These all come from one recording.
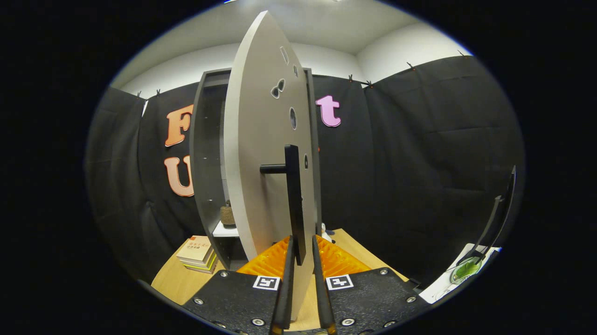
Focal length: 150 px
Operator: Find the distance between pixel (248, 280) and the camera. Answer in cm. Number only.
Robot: 5.9
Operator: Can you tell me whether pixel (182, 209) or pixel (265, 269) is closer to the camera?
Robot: pixel (265, 269)
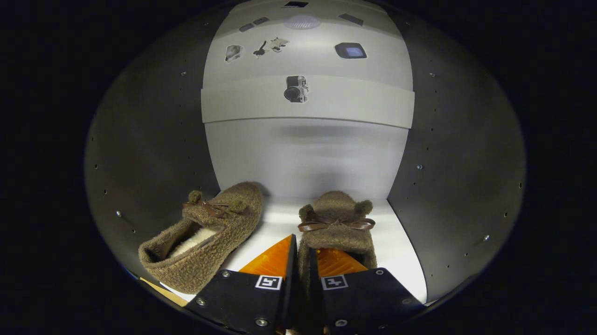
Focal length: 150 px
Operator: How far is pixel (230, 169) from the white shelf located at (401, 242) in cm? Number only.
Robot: 31.1
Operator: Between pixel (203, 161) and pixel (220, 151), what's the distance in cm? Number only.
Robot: 3.6
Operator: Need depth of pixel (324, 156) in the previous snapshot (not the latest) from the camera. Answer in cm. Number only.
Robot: 88.4
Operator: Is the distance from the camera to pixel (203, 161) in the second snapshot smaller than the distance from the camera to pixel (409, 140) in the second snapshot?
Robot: no
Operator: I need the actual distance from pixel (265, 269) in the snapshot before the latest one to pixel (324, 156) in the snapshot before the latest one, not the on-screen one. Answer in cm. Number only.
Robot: 83.8
